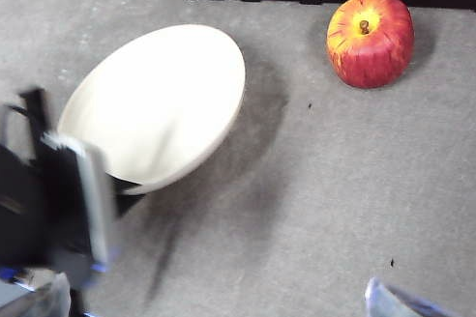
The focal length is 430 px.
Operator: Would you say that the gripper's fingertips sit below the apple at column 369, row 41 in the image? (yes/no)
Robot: yes
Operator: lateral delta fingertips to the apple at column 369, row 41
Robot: right by 117mm
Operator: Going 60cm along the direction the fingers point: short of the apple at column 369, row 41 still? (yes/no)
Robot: no
